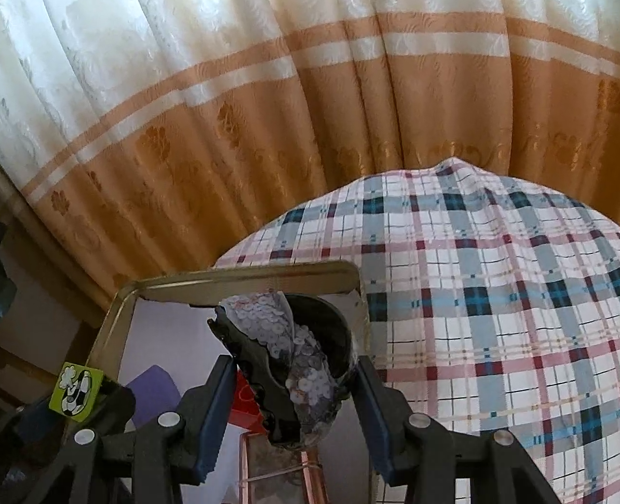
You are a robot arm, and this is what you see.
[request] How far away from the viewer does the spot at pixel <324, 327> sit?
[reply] 10.7 cm
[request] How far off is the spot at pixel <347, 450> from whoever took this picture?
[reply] 13.9 cm
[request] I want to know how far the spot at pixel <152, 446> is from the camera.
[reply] 5.5 cm
